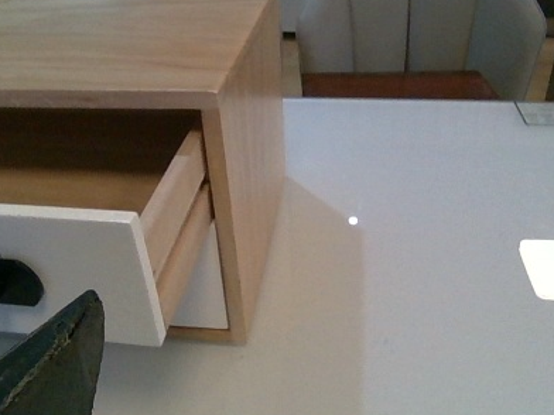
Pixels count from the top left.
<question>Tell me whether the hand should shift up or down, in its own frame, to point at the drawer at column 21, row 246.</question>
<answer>down</answer>
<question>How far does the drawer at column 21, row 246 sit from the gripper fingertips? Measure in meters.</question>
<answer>0.205</answer>
